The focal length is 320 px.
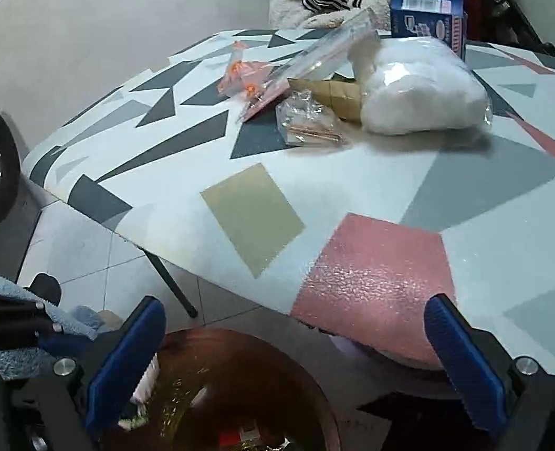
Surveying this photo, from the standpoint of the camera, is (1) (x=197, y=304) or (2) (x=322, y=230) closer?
(2) (x=322, y=230)

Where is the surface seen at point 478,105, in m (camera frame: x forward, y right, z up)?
(0.184, 0.140, 0.084)

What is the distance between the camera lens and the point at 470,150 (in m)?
0.203

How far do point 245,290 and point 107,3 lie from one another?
124.5cm

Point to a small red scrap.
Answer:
(228, 437)

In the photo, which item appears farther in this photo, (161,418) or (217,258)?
(161,418)

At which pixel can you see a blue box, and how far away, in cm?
(427, 12), 24.5 cm

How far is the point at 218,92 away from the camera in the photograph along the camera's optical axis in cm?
37.4

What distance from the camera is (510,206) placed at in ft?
0.517

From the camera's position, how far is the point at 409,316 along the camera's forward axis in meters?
0.133

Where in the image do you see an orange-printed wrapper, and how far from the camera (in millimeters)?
(251,80), 316 millimeters

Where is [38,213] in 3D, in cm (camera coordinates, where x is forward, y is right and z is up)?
(122.8, -113.9, 3.8)

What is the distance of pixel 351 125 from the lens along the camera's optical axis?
0.254m

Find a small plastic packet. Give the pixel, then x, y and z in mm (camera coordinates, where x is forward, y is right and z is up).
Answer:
(308, 119), at (225, 22, 76)

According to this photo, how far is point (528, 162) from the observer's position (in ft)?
0.592

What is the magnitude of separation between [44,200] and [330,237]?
62.88 inches

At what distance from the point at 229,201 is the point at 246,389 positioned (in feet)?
0.989

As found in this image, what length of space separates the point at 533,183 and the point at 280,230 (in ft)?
0.567

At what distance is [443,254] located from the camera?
0.487 feet

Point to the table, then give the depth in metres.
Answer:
(401, 199), 0.183 metres

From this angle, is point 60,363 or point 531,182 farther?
point 531,182

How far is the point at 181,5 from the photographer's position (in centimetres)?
95.0
